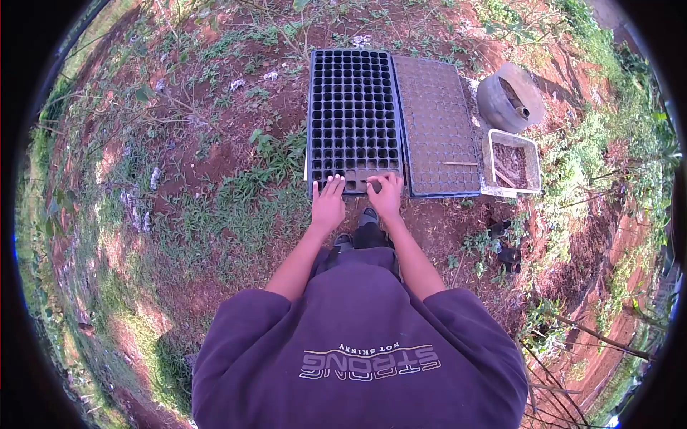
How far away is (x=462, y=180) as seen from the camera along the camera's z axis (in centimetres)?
64.8

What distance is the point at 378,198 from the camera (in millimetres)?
546

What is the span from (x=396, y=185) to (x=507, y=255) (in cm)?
127.2

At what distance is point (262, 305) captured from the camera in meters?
0.303

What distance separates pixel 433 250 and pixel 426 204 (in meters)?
0.314

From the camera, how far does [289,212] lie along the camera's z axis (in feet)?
4.526

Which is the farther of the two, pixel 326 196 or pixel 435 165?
pixel 435 165

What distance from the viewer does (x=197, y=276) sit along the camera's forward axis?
1.383 metres

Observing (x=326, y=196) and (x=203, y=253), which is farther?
(x=203, y=253)

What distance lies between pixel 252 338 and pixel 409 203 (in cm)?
133.1

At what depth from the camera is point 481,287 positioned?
1.392 meters

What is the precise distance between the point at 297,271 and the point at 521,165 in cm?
93.1

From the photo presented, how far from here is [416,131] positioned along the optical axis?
25.05 inches

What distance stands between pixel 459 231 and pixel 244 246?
148.7 cm

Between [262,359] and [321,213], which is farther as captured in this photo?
[321,213]

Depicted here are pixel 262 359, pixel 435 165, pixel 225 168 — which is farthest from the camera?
pixel 225 168

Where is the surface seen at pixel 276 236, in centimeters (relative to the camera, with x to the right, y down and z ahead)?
(-49.5, 13.3, 137.7)

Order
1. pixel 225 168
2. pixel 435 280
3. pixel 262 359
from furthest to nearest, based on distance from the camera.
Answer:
pixel 225 168, pixel 435 280, pixel 262 359

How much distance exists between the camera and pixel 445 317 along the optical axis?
276mm

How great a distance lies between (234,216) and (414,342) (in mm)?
1426

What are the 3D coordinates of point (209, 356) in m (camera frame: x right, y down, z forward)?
(-0.167, 0.164, 0.176)

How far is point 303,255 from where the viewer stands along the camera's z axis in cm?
44.0

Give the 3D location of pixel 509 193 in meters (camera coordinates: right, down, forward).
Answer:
(0.624, -0.092, 0.707)
